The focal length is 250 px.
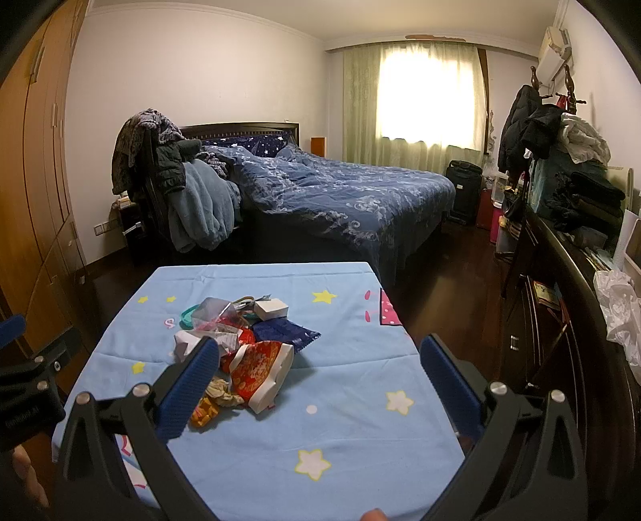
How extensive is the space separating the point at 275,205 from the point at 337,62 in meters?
3.49

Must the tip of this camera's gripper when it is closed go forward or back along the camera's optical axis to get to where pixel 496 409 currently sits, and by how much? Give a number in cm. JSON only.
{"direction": "back", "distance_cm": 7.8}

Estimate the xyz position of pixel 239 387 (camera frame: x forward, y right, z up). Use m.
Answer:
(0.273, -0.105, -0.155)

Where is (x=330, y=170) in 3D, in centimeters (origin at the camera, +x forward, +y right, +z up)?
(202.9, 7.7, 82.3)

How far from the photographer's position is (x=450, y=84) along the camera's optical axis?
2.19m

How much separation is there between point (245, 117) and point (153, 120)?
6.808 ft

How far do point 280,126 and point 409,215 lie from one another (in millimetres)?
2467

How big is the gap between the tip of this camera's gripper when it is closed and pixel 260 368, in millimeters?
199

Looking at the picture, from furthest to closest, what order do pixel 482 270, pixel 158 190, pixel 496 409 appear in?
pixel 482 270 > pixel 158 190 > pixel 496 409

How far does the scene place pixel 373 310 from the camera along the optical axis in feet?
1.47

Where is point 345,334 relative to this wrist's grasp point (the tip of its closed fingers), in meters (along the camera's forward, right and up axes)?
(0.263, 0.038, -0.075)

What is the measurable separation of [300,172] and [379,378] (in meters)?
1.12

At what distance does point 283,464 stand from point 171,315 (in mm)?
349

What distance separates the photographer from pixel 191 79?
165.4 cm

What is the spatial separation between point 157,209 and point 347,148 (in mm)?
3202

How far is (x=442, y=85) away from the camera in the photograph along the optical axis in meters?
2.25

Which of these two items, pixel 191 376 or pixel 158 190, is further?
pixel 158 190

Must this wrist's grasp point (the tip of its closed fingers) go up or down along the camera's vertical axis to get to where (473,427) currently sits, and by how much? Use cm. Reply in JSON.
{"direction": "down", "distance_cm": 1.7}

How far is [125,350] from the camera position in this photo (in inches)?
12.19

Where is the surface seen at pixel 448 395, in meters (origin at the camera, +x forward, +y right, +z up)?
(0.077, 0.049, -0.051)

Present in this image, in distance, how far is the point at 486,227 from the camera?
7.851 feet

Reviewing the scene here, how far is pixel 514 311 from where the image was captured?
883 millimetres

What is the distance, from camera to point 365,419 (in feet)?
0.83

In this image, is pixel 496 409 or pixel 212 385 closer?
pixel 496 409

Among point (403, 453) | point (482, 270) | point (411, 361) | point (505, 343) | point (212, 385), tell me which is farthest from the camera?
point (482, 270)

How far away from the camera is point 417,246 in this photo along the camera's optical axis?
1.47 meters

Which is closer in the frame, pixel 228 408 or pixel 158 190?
pixel 228 408
